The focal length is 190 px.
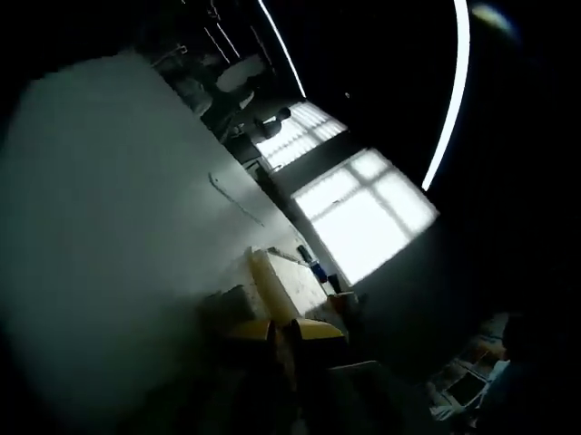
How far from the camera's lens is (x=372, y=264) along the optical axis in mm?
2407

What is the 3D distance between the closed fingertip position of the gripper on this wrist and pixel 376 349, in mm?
2536

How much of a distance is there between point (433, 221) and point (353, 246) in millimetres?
1321

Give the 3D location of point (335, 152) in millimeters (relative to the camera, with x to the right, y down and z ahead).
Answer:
(894, -1460, 3363)

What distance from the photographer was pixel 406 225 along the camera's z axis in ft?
7.935

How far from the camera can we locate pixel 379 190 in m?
2.799

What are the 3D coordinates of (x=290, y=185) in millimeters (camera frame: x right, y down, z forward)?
(34, -803, 3417)

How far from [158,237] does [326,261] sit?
8.673 feet

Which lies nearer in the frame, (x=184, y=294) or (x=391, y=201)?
(x=184, y=294)

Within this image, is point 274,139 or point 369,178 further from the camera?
point 274,139

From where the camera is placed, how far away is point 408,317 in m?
1.896

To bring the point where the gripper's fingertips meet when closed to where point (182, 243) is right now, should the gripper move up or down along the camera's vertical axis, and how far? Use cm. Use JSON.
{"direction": "up", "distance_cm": 4.1}

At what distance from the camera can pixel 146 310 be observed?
0.214 ft

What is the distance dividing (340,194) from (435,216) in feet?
5.230

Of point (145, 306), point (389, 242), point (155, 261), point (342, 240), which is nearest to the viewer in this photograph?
point (145, 306)

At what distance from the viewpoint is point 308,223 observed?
9.823ft

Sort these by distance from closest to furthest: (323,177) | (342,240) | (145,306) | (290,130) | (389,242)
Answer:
(145,306) < (389,242) < (342,240) < (323,177) < (290,130)

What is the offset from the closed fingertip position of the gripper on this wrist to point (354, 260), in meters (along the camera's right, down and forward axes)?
(0.918, 0.374, 2.408)

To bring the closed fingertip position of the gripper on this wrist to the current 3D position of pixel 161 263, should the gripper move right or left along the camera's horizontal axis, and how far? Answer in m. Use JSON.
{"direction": "left", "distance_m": 0.072}

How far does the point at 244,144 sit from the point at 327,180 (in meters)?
1.527

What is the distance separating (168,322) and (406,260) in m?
2.733

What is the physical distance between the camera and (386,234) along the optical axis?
98.37 inches

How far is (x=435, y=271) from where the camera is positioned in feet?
6.465

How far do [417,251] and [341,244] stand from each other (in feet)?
3.663

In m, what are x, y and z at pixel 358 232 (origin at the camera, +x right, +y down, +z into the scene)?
(1.017, 0.038, 2.676)

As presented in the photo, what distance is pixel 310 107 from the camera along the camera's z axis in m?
4.345

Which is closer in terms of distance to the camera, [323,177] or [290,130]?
[323,177]
